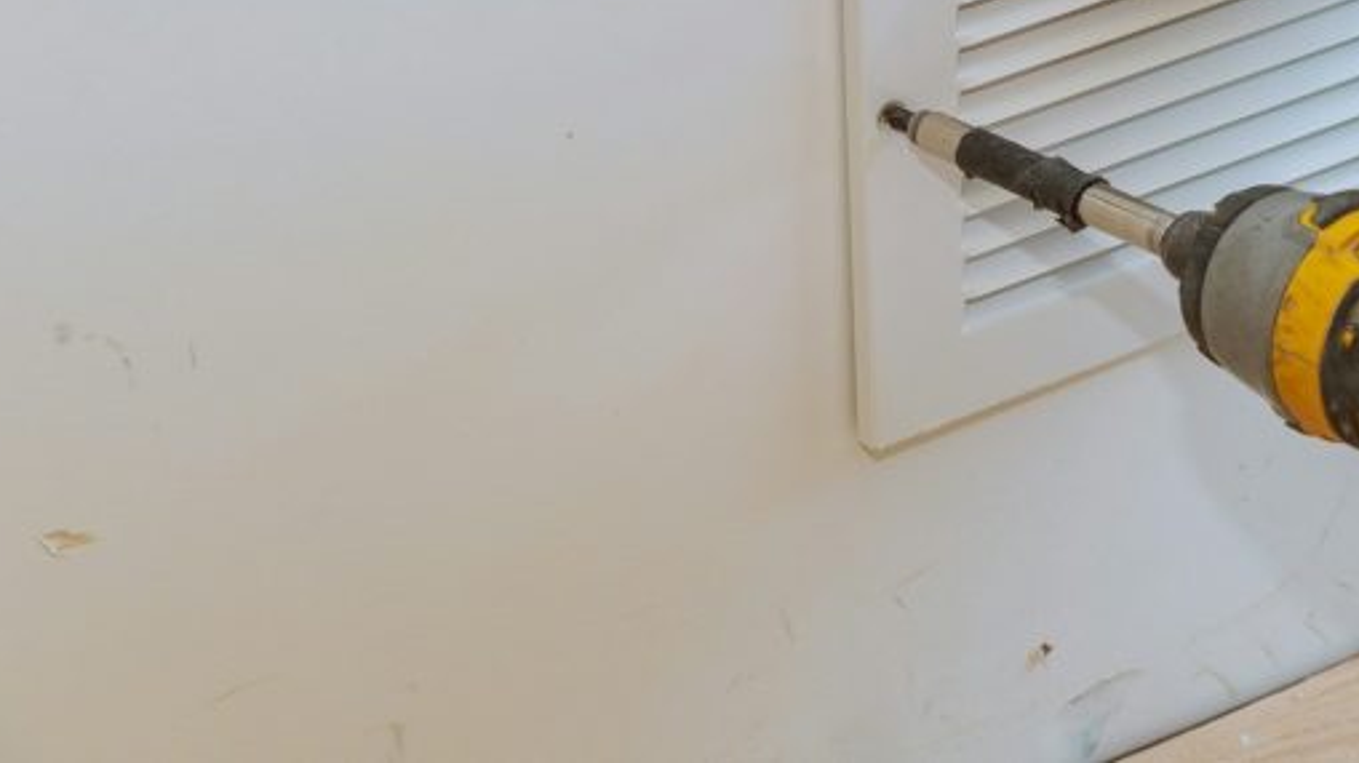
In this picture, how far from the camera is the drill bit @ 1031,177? ~121.6 centimetres
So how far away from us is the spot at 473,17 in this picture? ~115.5 centimetres
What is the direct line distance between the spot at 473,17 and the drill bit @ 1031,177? ~14.7 centimetres
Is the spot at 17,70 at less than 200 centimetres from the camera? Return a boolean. True
